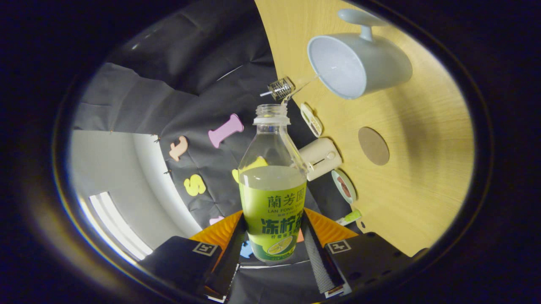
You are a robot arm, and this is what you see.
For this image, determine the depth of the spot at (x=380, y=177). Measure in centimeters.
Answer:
28 centimeters.
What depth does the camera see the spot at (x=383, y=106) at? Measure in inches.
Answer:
6 inches.
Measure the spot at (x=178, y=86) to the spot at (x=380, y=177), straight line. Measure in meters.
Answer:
1.26 meters.
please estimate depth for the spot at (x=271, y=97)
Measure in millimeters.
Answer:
800 millimeters.
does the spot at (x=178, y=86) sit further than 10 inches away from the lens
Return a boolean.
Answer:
True
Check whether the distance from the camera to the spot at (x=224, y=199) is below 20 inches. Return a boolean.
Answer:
False
